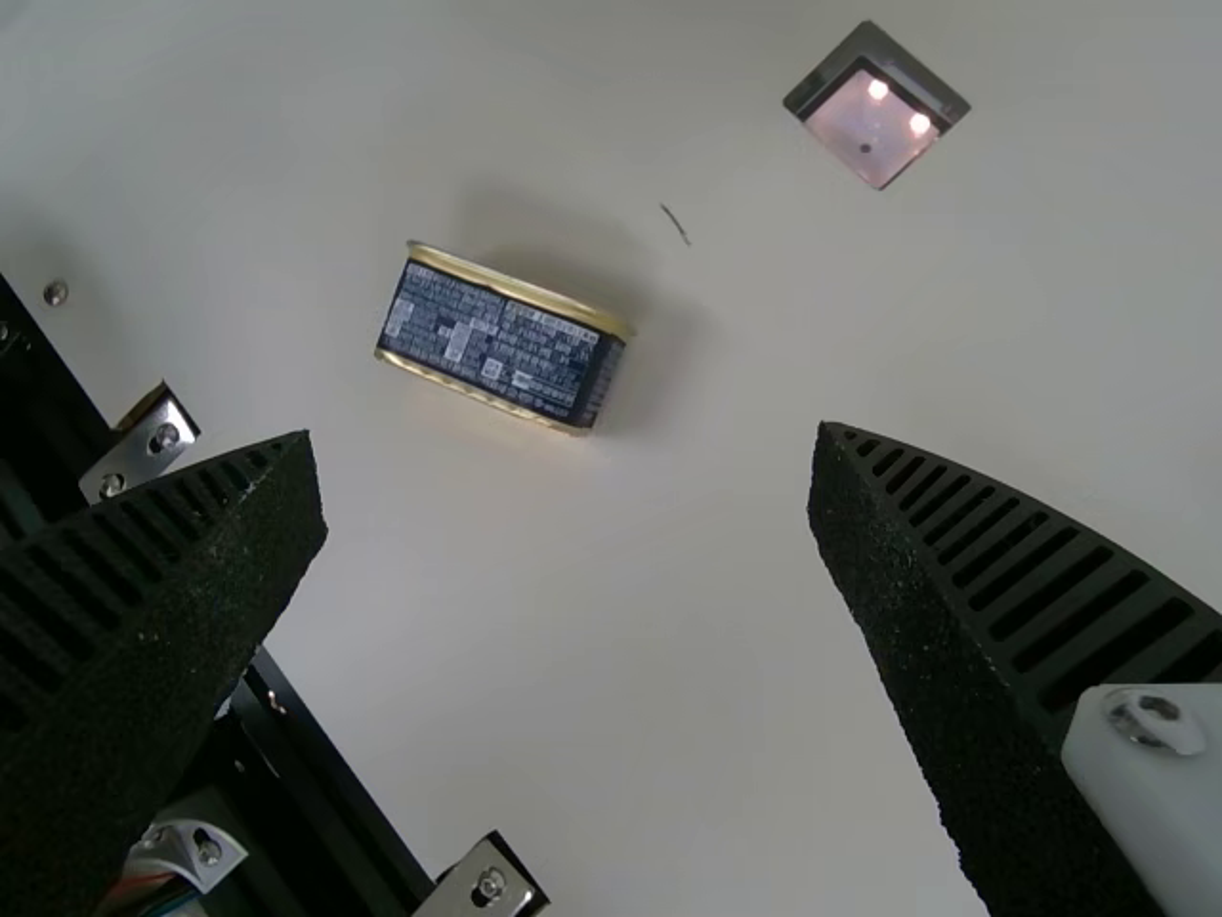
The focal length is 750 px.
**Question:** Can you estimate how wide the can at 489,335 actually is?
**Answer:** 5 cm

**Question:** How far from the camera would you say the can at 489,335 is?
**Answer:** 29 cm

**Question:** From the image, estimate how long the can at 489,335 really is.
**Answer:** 9 cm

